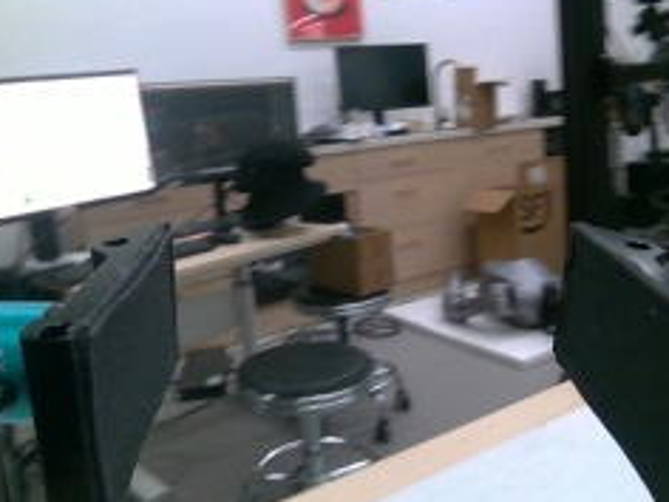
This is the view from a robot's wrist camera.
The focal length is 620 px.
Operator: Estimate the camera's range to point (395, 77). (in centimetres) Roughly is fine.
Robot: 371 cm.
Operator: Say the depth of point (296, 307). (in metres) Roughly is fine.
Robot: 1.93 m.
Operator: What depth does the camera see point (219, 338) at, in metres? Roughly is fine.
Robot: 2.84 m.
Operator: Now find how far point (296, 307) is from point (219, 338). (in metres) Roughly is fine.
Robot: 1.03 m.
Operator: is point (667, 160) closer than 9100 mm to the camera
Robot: Yes.
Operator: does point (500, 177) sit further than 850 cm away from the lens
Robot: No.
